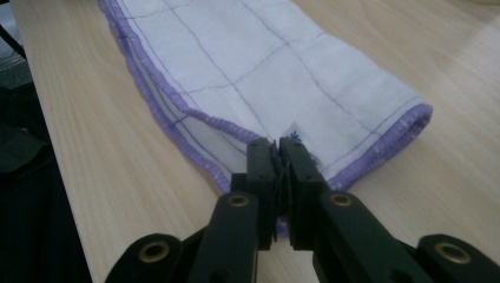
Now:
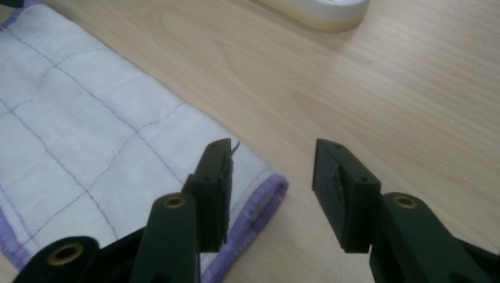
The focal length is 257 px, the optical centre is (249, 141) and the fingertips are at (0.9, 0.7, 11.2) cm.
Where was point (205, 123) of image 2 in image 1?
[351, 50]
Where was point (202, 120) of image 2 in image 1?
[347, 48]
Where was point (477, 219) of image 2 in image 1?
out of view
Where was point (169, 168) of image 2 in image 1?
[314, 79]
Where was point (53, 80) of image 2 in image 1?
out of view
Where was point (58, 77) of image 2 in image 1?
out of view
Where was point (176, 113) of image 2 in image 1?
[322, 38]
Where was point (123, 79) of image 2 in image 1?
[274, 0]
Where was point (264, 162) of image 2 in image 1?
[413, 90]
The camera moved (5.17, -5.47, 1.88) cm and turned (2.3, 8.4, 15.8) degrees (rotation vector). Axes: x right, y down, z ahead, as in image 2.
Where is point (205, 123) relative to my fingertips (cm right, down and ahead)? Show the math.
Match in image 1: (351, 50)
Lens distortion: small
Without the rotation = (351, 50) rotated by (-2.3, -8.4, -15.8) degrees = (284, 47)
Disparity in x = 284 - 205 = 79 px
Pixels from centre = 284 - 249 = 35 px
Depth = (focal length * move right - pixels from centre * move ahead) / disparity = (257 * 5.17 - 35 * 1.88) / 79 = (1328.69 - 65.8) / 79 = 1262.89 / 79 = 16.0 cm
Right of the camera = (x - centre x) * depth / focal length = (205 - 249) * 16.0 / 257 = -2.7 cm
Down from the camera = (y - centre y) * depth / focal length = (123 - 141) * 16.0 / 257 = -1.1 cm
From the fingertips = (right, down, depth) - fingertips = (-2.7, -1.1, 16.0) - (0.9, 0.7, 11.2) = (-3.6, -1.8, 4.8) cm
Between the fingers? no
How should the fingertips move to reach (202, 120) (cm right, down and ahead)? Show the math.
Match in image 1: (347, 48)
Lens distortion: small
Without the rotation = (347, 48) rotated by (-2.3, -8.4, -15.8) degrees = (280, 46)
Disparity in x = 280 - 202 = 78 px
Pixels from centre = 280 - 249 = 31 px
Depth = (focal length * move right - pixels from centre * move ahead) / disparity = (257 * 5.17 - 31 * 1.88) / 78 = (1328.69 - 58.28) / 78 = 1270.41 / 78 = 16.3 cm
Right of the camera = (x - centre x) * depth / focal length = (202 - 249) * 16.3 / 257 = -3.0 cm
Down from the camera = (y - centre y) * depth / focal length = (120 - 141) * 16.3 / 257 = -1.3 cm
From the fingertips = (right, down, depth) - fingertips = (-3.0, -1.3, 16.3) - (0.9, 0.7, 11.2) = (-3.9, -2.0, 5.1) cm
Between the fingers? no
